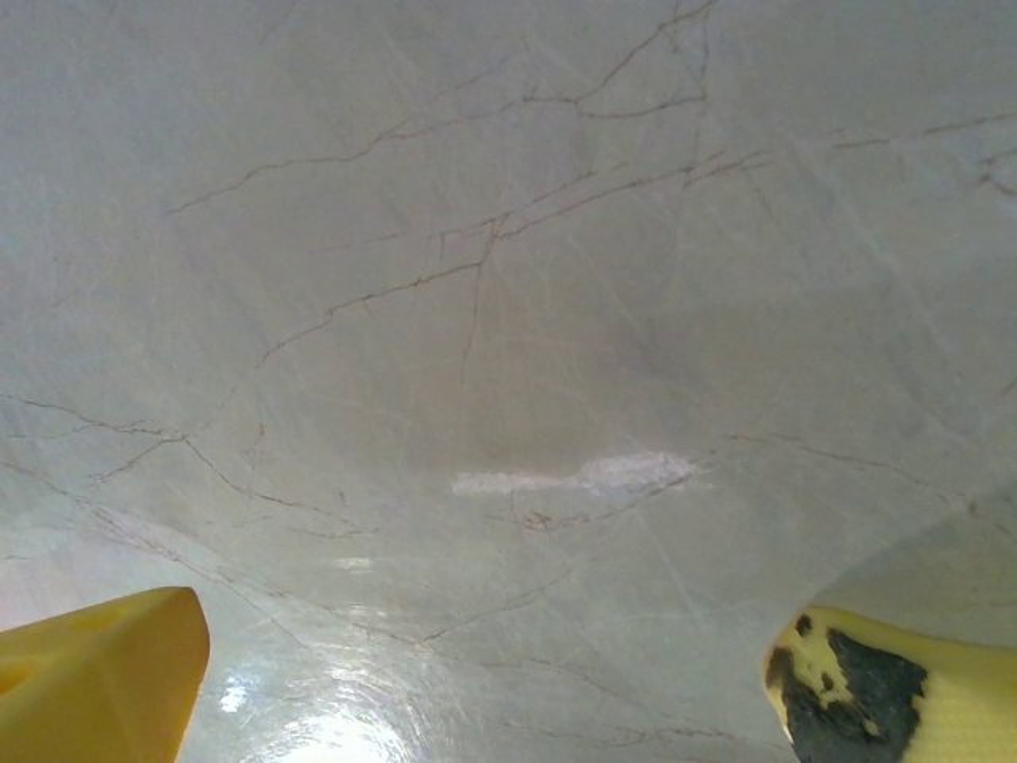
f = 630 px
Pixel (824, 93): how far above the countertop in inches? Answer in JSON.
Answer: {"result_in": 0.0}
